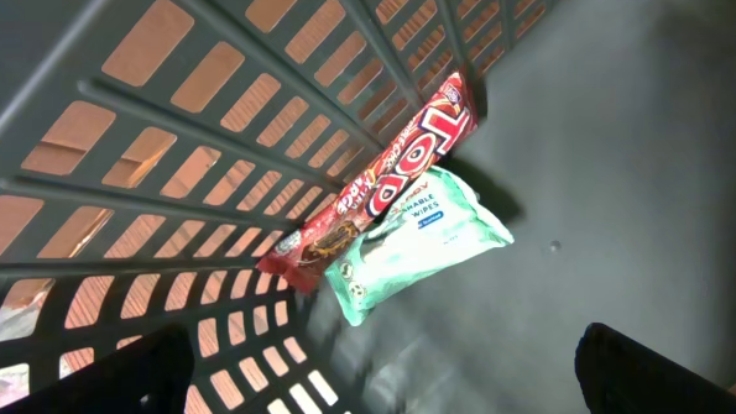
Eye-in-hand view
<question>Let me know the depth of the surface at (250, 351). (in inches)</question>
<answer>9.9</answer>
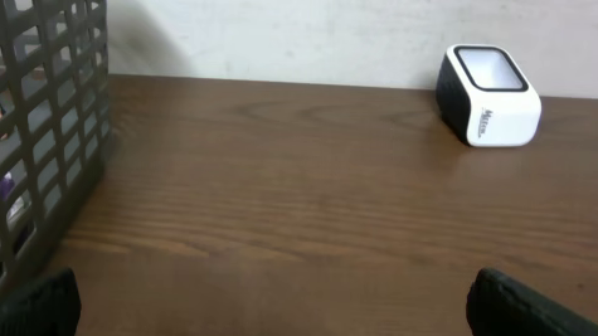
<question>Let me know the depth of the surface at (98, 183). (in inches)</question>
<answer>14.5</answer>
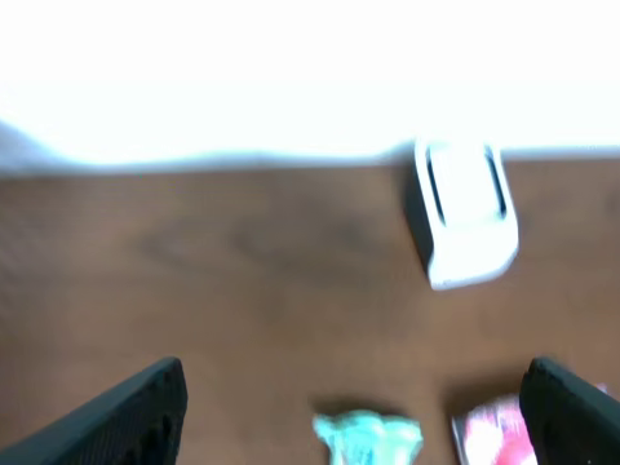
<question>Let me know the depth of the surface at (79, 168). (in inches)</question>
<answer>17.6</answer>
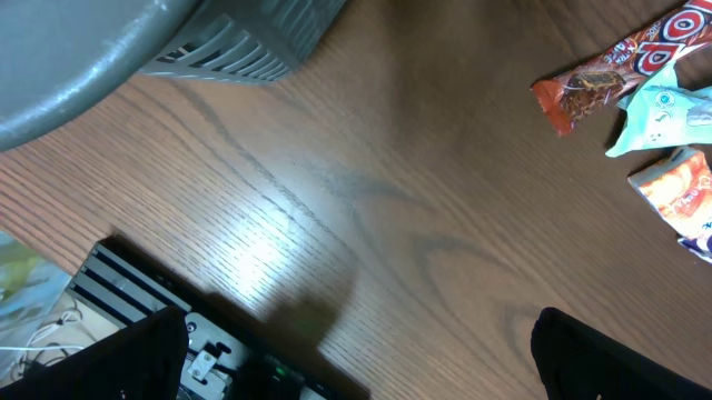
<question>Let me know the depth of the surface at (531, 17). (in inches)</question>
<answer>12.1</answer>
